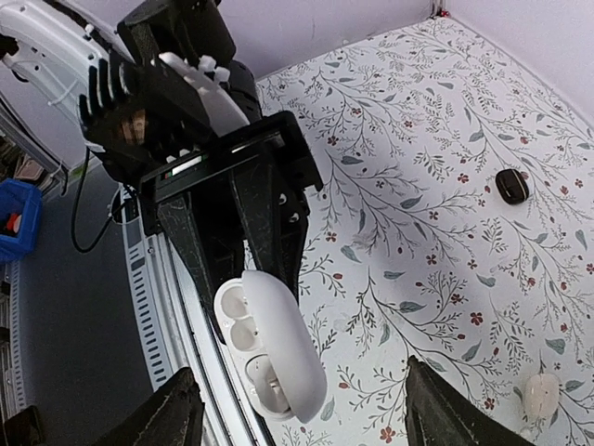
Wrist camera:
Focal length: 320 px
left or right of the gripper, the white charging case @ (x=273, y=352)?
Left.
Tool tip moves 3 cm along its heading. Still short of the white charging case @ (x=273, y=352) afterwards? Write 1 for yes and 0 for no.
0
